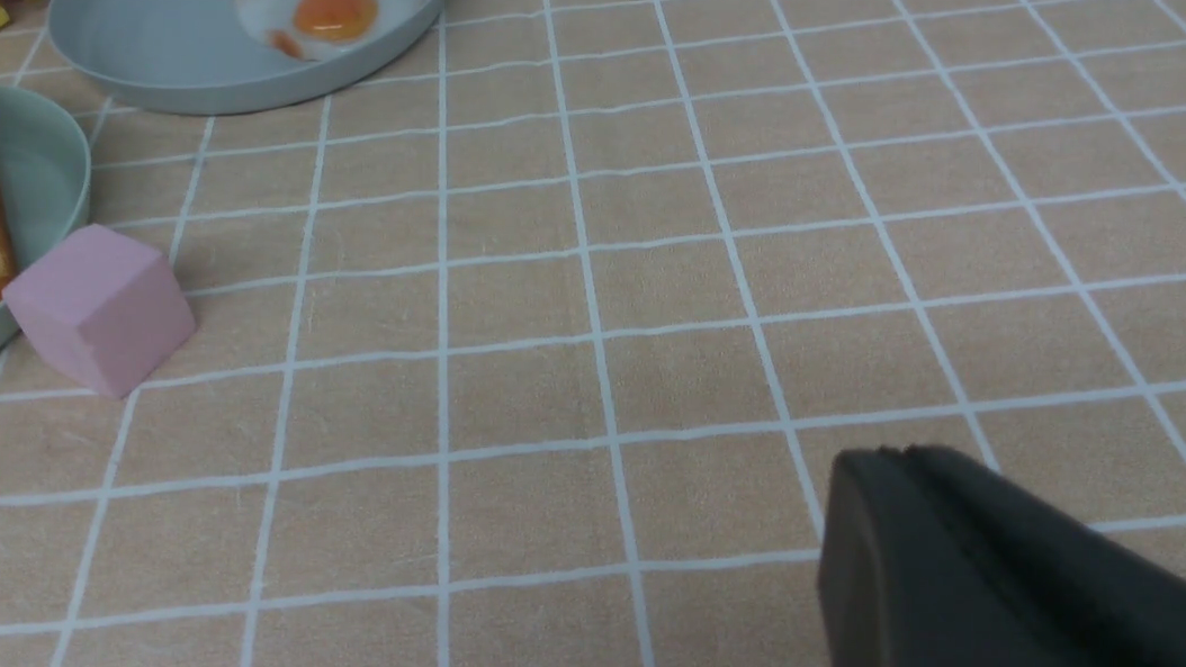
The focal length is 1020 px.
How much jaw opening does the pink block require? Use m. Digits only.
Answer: 0.051
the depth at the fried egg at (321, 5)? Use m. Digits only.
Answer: 0.453
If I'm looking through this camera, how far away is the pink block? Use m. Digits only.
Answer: 0.296
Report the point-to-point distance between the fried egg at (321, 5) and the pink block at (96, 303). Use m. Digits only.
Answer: 0.207
